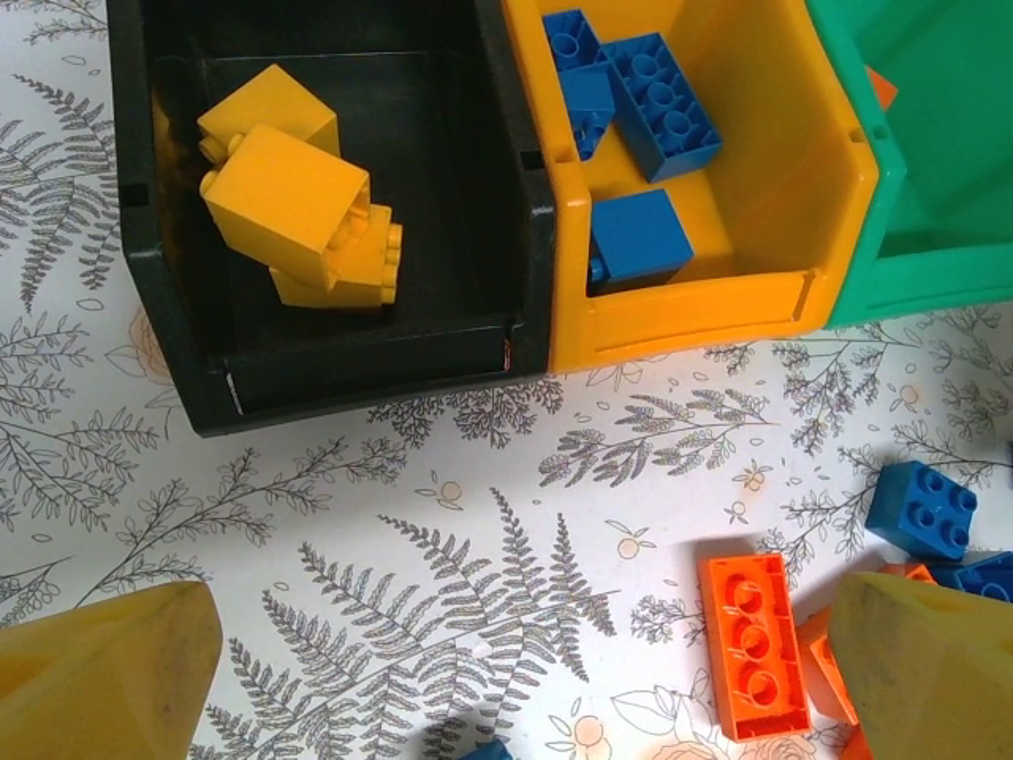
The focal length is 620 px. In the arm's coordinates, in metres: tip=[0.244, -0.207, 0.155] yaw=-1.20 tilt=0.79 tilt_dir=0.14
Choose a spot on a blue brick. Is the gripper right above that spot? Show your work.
Blue brick: pixel (921, 507)
Where the gripper would land: (436, 591)
Error right in the image ≈ 0.195 m
Error up in the image ≈ 0.029 m
Image right, in the arm's axes = (cos(yaw), sin(yaw)) = (cos(-1.20), sin(-1.20)) = (0.362, -0.932)
Image up, in the arm's axes = (-sin(yaw), cos(yaw)) = (0.932, 0.362)
Move = error right · image right + error up · image up = 0.195 · (0.362, -0.932) + 0.029 · (0.932, 0.362) = (0.098, -0.171) m
Goal = tip + move = (0.244, -0.207) + (0.098, -0.171) = (0.342, -0.378) m
Length of the move = √(0.098² + (-0.171)²) = 0.197 m
Lined up (within 0.02 m)? 0.197 ≥ 0.02, so no
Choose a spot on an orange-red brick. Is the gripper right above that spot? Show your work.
Orange-red brick: pixel (755, 642)
Where the gripper would land: (436, 591)
Error right in the image ≈ 0.122 m
Error up in the image ≈ -0.021 m
Image right, in the arm's axes = (cos(yaw), sin(yaw)) = (cos(-1.20), sin(-1.20)) = (0.362, -0.932)
Image up, in the arm's axes = (-sin(yaw), cos(yaw)) = (0.932, 0.362)
Move = error right · image right + error up · image up = 0.122 · (0.362, -0.932) + (-0.021) · (0.932, 0.362) = (0.025, -0.121) m
Goal = tip + move = (0.244, -0.207) + (0.025, -0.121) = (0.269, -0.328) m
Length of the move = √(0.025² + (-0.121)²) = 0.124 m
Lined up (within 0.02 m)? 0.124 ≥ 0.02, so no
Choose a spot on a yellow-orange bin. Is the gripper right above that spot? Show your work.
Yellow-orange bin: pixel (697, 319)
Where the gripper would land: (436, 591)
Error right in the image ≈ 0.092 m
Error up in the image ≈ 0.097 m
Image right, in the arm's axes = (cos(yaw), sin(yaw)) = (cos(-1.20), sin(-1.20)) = (0.362, -0.932)
Image up, in the arm's axes = (-sin(yaw), cos(yaw)) = (0.932, 0.362)
Move = error right · image right + error up · image up = 0.092 · (0.362, -0.932) + 0.097 · (0.932, 0.362) = (0.124, -0.051) m
Goal = tip + move = (0.244, -0.207) + (0.124, -0.051) = (0.368, -0.258) m
Length of the move = √(0.124² + (-0.051)²) = 0.134 m
Lined up (within 0.02 m)? 0.134 ≥ 0.02, so no
